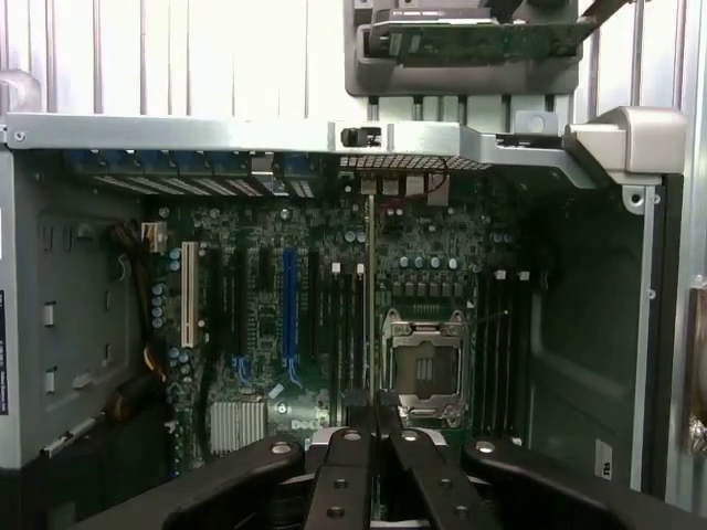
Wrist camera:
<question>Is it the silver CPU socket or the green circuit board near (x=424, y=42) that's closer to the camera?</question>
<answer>The green circuit board.</answer>
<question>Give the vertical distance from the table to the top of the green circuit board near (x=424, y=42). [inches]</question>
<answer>3.2 in.</answer>
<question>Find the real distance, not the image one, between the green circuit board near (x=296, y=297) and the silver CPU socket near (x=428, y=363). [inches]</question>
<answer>5.0 in.</answer>
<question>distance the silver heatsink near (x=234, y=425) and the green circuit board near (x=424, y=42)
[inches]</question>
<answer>13.5 in.</answer>
